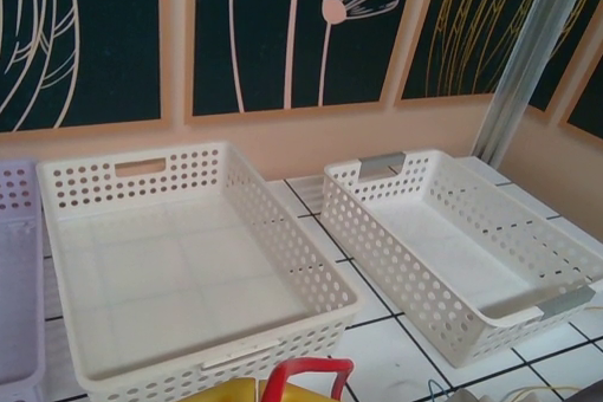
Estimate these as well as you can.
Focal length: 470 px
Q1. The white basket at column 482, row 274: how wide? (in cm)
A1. 29.1cm

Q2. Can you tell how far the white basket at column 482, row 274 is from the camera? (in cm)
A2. 59.4cm

